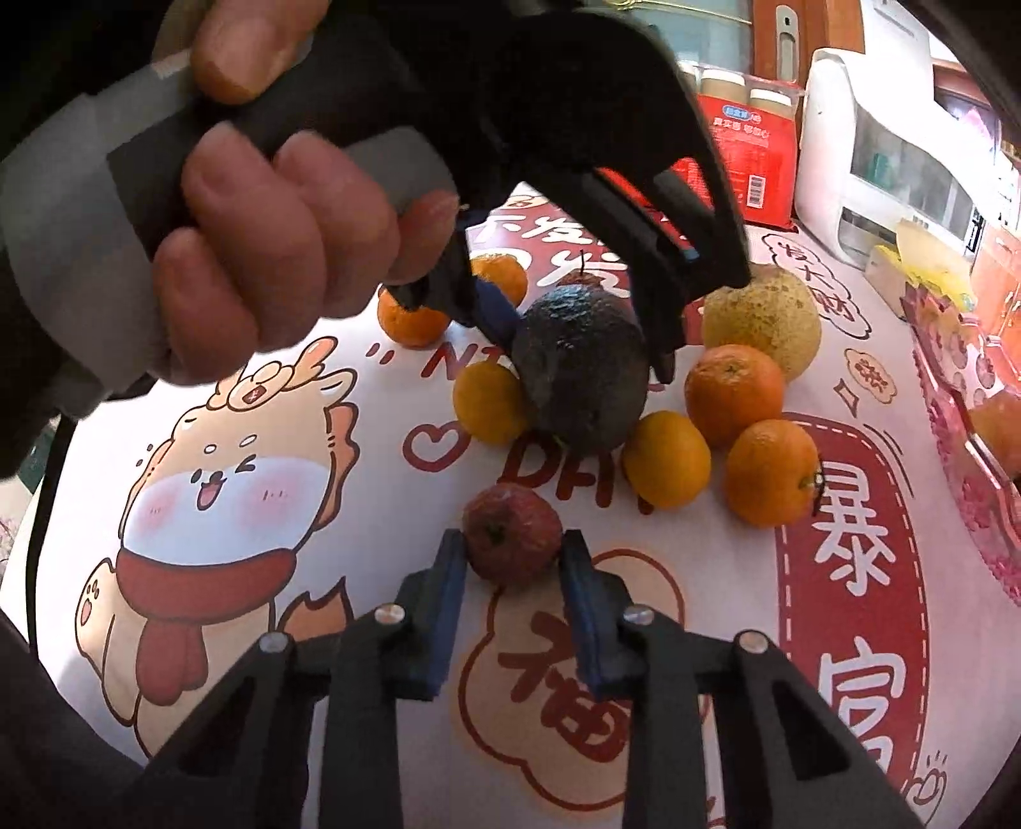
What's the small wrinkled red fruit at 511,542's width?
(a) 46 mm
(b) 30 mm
(b) 30 mm
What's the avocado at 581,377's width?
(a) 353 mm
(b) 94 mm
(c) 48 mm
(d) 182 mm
(c) 48 mm
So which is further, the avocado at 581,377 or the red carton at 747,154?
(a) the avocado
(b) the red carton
(b) the red carton
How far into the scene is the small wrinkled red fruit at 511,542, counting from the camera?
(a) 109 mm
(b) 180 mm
(a) 109 mm
